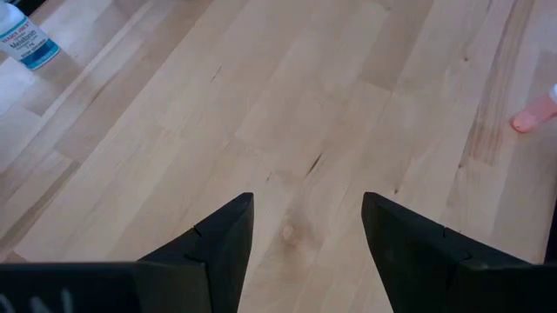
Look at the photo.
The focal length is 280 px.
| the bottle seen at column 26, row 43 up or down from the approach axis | up |
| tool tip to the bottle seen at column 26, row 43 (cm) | 44.4 |
